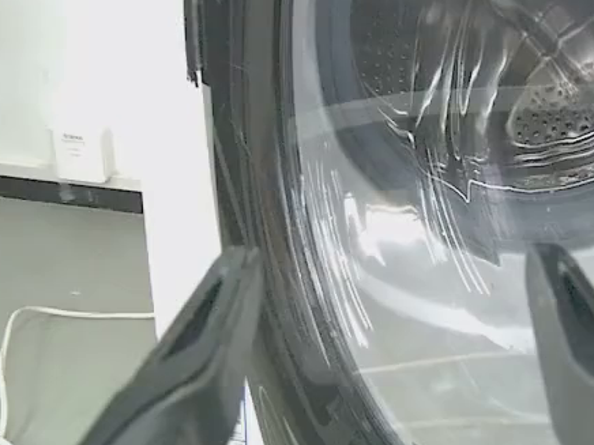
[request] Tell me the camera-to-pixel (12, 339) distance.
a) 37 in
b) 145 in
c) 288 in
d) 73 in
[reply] a
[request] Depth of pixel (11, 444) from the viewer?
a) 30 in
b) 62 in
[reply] a
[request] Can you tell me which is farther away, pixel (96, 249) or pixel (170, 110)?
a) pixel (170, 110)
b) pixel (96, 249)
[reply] b
